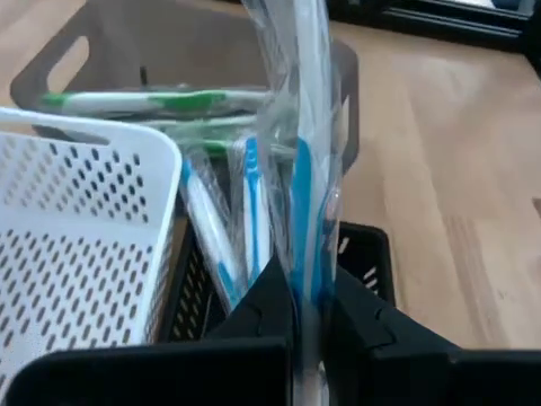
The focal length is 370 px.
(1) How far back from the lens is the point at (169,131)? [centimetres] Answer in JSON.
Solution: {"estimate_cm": 25.8}
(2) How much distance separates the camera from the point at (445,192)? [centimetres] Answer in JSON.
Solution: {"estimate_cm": 31.1}
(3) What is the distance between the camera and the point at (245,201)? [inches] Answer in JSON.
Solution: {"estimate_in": 7.9}
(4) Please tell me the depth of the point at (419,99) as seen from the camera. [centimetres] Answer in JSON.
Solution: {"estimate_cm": 38.3}
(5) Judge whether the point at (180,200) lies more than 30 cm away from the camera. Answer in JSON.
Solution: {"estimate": false}
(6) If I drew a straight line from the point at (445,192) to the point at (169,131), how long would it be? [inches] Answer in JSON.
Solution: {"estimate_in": 9.1}
